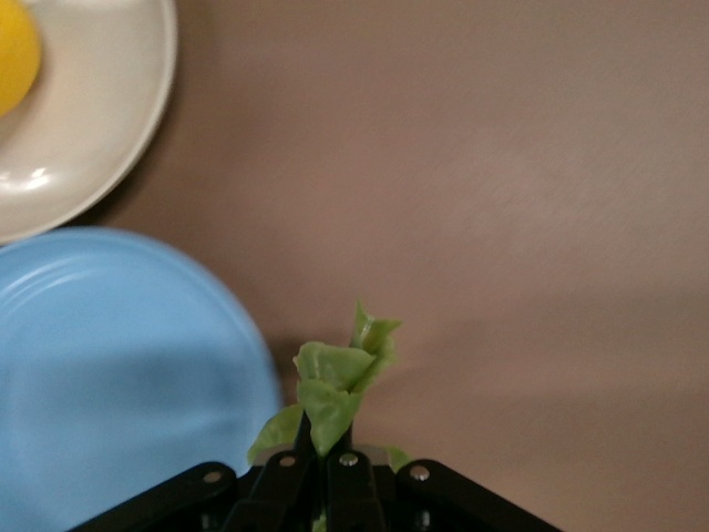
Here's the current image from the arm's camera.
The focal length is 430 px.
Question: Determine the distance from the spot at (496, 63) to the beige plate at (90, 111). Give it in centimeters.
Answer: 22.2 centimeters

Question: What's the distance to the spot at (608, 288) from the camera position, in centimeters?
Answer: 21.5 centimeters

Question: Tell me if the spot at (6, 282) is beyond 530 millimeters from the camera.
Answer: no

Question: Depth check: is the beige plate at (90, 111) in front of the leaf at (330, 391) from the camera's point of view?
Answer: no

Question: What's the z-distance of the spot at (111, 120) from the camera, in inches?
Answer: 9.1 inches

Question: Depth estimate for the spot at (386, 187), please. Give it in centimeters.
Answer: 22.3 centimeters

